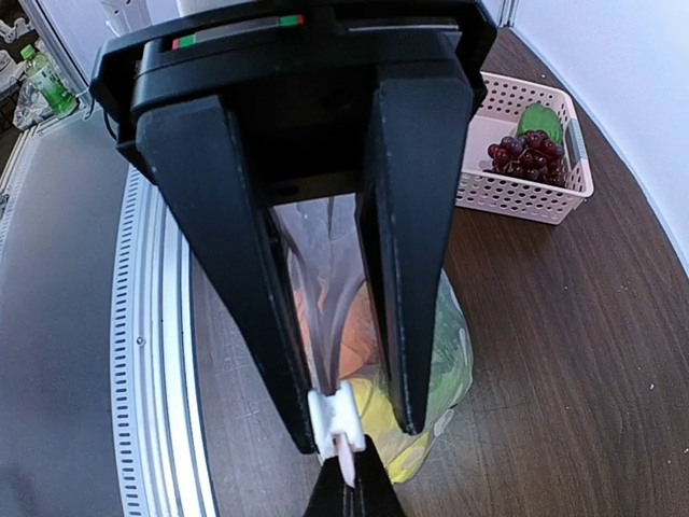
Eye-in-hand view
[request] Determine whether the point at (239, 226) is positioned farther from the camera than the point at (491, 487). Yes or no?
[reply] No.
[request] How much distance separates the camera from the point at (618, 277)? (in mm) Use a full sentence.
[reply] The distance from the camera to the point at (618, 277) is 401 mm.
[request] Checking: how far is the point at (591, 237) from my camera right now? (in mm) Use a full sentence.
[reply] By my estimate, the point at (591, 237) is 430 mm from the camera.
